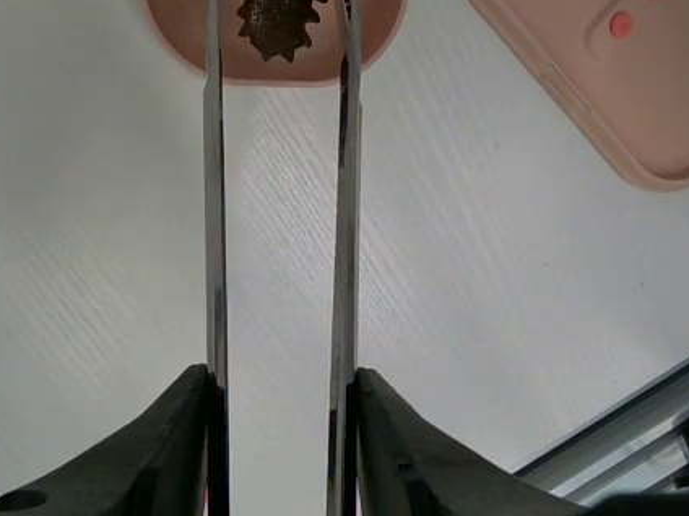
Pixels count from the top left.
Prompt: I need the actual distance from the spot at pixel (675,437) to the spot at pixel (199,124), not the on-screen one. Tell me briefly.
Response: It comes to 331 mm.

Prompt: Depth ordering question: the spot at pixel (501,98) in front of the spot at pixel (567,412) relative to the camera? True or false?
Response: True

Prompt: At what distance from the camera does the spot at pixel (675,437) appear? Tell me briefly.
Response: Its depth is about 389 mm.

